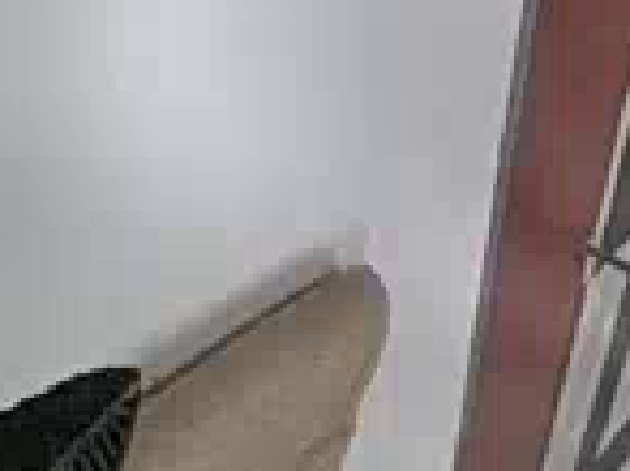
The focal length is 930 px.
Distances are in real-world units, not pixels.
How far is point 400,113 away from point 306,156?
0.071 meters

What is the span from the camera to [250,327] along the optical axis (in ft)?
1.682

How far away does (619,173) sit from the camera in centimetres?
366.6

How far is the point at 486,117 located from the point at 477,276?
0.142 metres

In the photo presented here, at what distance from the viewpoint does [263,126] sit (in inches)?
17.14

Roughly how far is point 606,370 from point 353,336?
482.6cm

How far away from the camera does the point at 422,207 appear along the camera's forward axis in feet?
1.890

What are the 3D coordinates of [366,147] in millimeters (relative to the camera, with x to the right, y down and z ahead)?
(28, -47, 504)

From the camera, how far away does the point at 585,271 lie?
3891mm

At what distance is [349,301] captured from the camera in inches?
21.27

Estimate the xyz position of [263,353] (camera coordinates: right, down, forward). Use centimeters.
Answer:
(-2.3, 5.8, 49.5)

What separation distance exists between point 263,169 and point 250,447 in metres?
0.148

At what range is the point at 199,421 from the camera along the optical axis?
0.473 meters

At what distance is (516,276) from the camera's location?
126.88 inches

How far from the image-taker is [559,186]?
10.400 ft

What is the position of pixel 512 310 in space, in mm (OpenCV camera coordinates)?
(710, 274, 3334)

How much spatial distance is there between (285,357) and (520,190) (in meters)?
2.486

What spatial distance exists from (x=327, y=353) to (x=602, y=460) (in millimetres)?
6070
